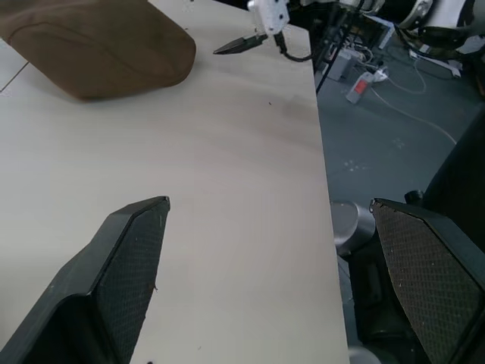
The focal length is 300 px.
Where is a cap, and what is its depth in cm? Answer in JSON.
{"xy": [92, 46], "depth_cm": 32.1}
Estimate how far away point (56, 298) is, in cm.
5.7
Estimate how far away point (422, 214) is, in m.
0.080
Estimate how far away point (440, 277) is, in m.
0.069
